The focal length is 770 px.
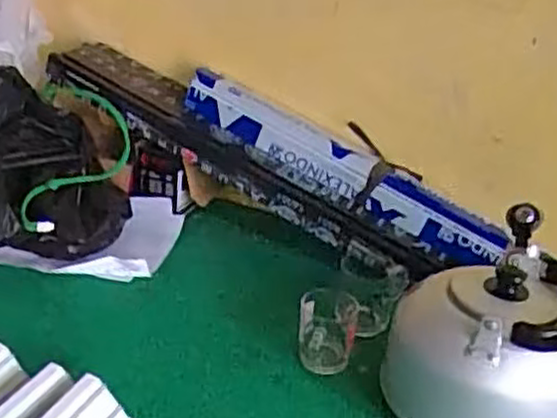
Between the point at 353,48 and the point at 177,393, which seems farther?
the point at 353,48

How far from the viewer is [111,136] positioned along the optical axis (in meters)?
1.140

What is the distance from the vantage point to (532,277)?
846mm

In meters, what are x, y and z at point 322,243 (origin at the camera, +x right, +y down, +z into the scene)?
(0.062, 0.049, 1.085)

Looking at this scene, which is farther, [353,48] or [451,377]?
[353,48]

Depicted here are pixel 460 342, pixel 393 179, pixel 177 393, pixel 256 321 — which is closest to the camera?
pixel 460 342

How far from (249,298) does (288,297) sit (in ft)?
0.181

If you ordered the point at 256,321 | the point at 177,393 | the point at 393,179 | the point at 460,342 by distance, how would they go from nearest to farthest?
1. the point at 460,342
2. the point at 177,393
3. the point at 256,321
4. the point at 393,179

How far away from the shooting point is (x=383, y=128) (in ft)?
4.320

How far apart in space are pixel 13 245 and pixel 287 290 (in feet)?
1.237

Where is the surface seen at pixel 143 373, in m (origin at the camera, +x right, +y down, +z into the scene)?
(-0.158, 0.192, 0.891)

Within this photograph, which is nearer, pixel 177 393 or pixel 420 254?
pixel 177 393

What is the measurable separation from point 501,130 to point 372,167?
237mm

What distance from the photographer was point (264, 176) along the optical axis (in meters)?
1.104

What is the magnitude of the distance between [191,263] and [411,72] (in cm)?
43.1

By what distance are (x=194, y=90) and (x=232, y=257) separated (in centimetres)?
24.7

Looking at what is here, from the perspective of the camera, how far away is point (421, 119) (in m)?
1.255

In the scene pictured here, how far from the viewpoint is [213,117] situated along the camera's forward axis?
1.124 m

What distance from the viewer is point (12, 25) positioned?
43.23 inches

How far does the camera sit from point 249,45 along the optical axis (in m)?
1.257

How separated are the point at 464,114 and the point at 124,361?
2.098 ft

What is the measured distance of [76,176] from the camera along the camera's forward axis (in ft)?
3.466

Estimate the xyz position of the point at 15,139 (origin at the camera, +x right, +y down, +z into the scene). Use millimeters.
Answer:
(-364, -96, 1048)
